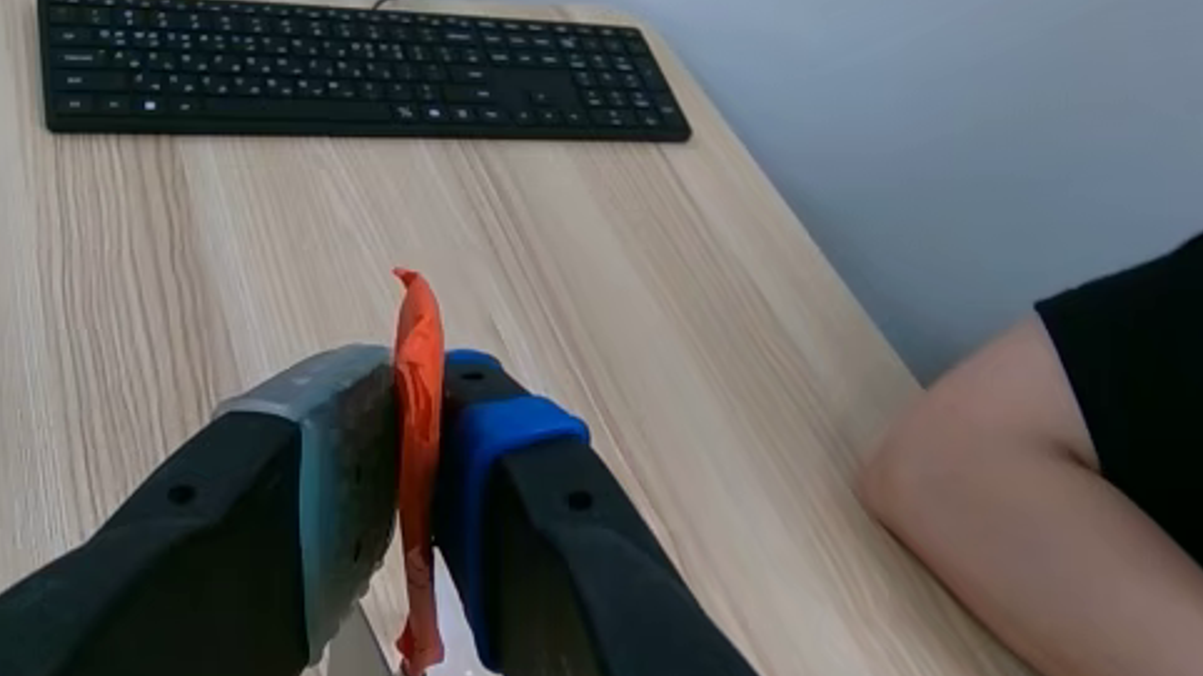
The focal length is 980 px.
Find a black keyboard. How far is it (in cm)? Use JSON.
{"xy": [131, 63], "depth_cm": 56.3}
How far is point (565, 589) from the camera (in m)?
0.078
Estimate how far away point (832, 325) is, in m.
0.613
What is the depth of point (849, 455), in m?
0.544
